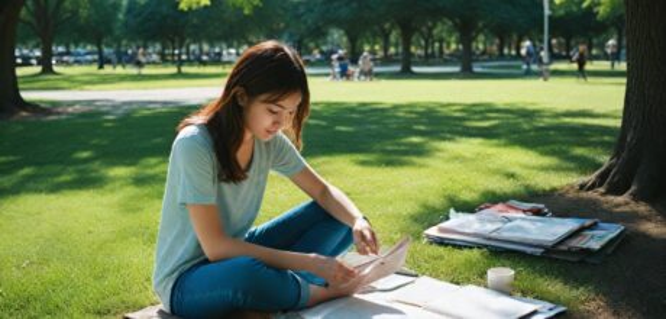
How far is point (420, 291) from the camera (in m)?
4.270
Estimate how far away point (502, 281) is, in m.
4.227
